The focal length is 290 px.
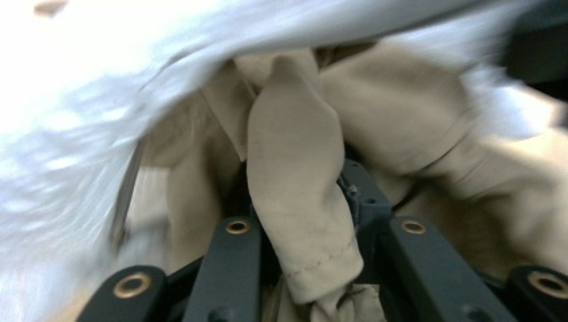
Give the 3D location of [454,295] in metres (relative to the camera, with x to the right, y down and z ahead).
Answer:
(0.030, 0.024, 0.051)

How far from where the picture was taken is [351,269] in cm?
6.9

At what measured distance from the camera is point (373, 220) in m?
0.07

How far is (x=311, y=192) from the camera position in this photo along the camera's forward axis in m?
0.07

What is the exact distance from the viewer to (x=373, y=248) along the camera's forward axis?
76mm

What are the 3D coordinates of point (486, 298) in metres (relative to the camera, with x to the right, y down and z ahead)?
(0.035, 0.023, 0.049)

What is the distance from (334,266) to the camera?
6.8 centimetres

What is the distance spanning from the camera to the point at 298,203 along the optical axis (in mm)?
71

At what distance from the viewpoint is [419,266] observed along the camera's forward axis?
0.06 metres

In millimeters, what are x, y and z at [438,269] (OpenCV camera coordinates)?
(30, 21, 57)

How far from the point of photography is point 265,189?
0.07 m

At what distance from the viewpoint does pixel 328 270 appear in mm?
68
